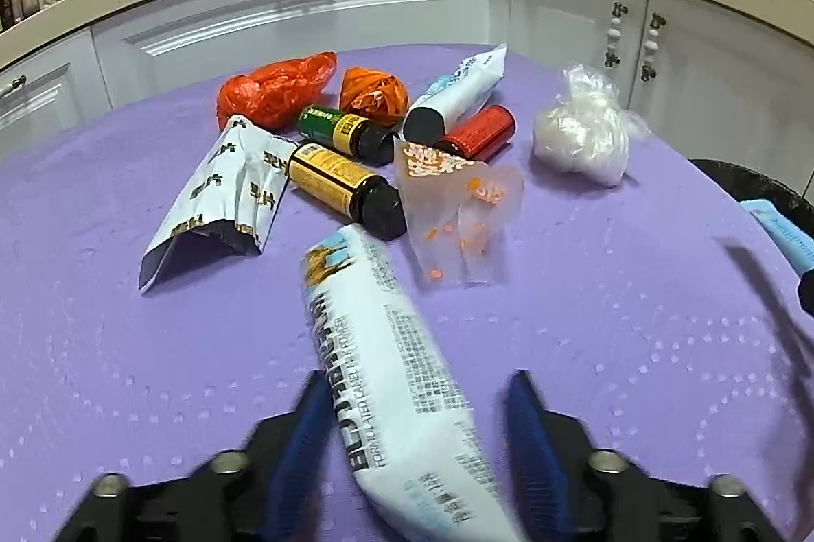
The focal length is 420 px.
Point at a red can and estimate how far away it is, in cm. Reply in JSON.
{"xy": [478, 138], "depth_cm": 20.9}
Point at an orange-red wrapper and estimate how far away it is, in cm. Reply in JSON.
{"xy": [272, 95], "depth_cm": 24.2}
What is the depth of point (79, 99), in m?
0.504
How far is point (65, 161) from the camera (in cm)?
27.7
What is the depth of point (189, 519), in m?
0.058
